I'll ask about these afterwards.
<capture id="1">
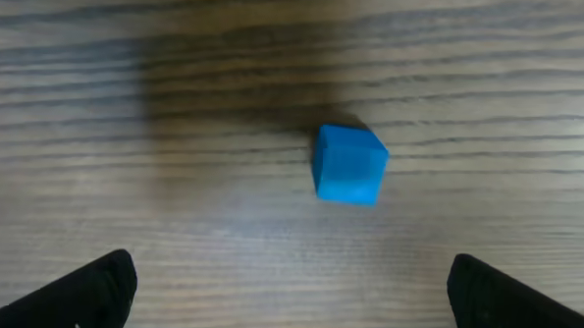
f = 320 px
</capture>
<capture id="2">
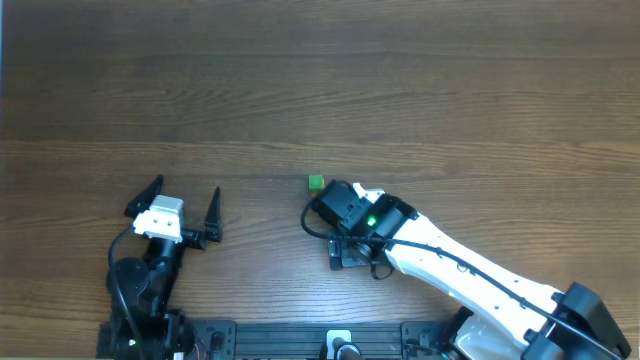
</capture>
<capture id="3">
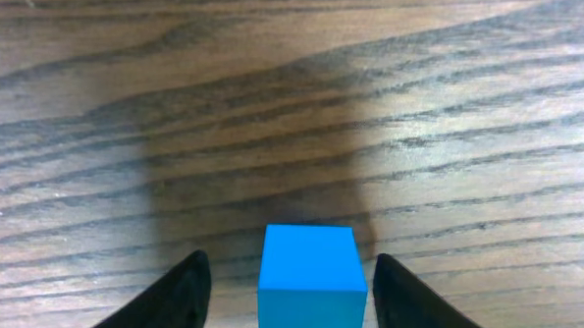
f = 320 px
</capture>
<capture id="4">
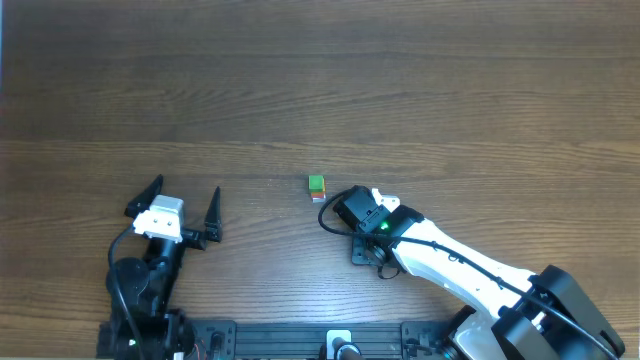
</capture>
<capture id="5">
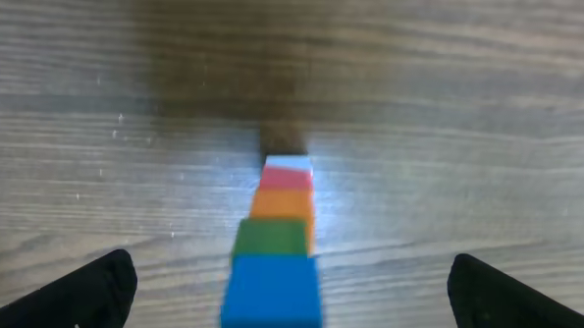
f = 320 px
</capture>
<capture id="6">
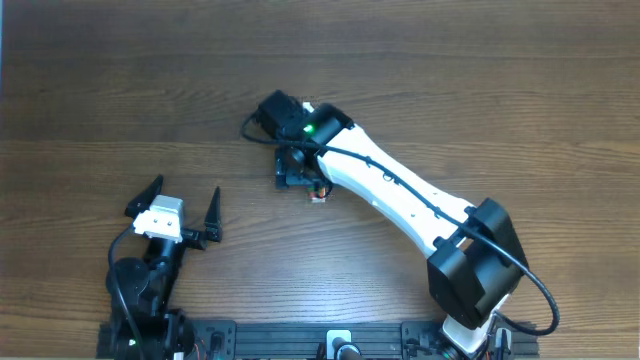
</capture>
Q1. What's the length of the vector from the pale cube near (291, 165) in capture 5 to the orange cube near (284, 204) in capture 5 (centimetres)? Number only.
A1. 5.1

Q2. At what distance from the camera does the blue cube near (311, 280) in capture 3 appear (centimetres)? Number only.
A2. 7.5

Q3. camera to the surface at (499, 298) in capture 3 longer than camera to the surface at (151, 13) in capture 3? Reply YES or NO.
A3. YES

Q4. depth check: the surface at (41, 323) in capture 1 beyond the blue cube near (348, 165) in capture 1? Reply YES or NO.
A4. NO

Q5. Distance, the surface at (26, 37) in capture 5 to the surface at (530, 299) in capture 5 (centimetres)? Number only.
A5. 24.7

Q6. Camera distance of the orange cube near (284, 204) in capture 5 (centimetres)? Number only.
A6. 13.2

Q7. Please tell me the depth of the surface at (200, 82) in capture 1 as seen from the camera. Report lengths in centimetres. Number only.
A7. 13.9

